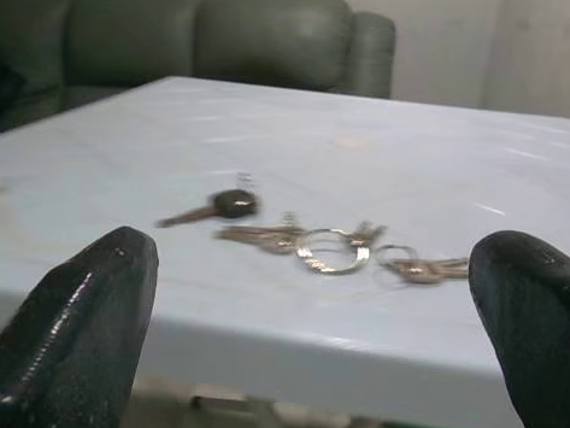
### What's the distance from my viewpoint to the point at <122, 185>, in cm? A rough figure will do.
approximately 42 centimeters

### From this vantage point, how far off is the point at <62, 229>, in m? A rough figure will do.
approximately 0.33 meters

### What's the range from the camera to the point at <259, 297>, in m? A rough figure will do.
approximately 0.27 meters

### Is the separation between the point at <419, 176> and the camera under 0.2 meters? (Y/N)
N

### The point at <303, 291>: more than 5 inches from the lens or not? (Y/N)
Y

